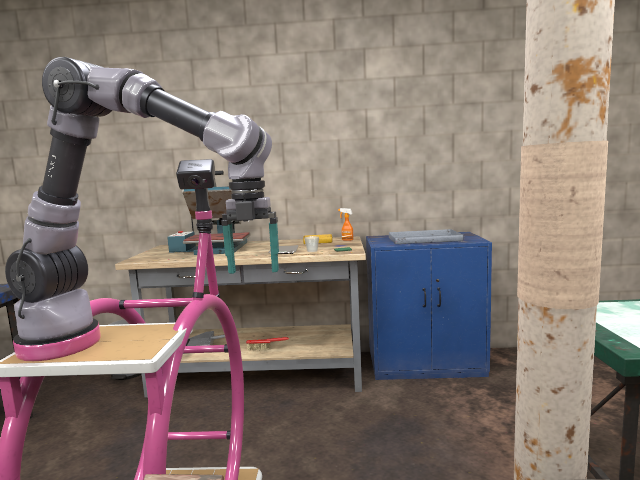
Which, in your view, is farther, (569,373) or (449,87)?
(449,87)

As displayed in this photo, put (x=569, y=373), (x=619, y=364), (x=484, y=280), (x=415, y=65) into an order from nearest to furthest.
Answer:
(x=569, y=373) → (x=619, y=364) → (x=484, y=280) → (x=415, y=65)

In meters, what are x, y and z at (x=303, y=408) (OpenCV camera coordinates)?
(-0.098, 1.003, 2.522)

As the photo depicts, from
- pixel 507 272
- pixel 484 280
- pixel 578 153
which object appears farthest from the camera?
pixel 507 272

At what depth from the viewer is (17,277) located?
0.945 metres

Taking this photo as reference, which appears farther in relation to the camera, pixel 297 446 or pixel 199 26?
pixel 199 26

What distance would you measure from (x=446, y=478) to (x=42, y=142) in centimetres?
336.2

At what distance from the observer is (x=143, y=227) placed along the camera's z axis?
3164mm

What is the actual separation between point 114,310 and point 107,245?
79.68 inches

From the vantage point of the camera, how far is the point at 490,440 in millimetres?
2147

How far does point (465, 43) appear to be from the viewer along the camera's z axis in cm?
286.5

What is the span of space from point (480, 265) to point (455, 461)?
3.799ft

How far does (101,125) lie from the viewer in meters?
3.052

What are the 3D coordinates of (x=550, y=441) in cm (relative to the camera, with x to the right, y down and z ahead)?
(45.1, 39.5, 83.0)

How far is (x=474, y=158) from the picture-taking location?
298.6cm

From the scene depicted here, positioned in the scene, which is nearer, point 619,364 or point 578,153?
point 578,153

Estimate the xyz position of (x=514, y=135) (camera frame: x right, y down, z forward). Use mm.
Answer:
(1354, -728, 2950)

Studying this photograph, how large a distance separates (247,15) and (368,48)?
0.856 metres

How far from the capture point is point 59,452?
2226 mm

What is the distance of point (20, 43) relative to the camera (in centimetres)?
298.1

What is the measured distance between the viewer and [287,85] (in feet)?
9.697

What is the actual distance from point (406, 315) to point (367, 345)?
2.106ft

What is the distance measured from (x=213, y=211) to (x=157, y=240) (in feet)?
2.100
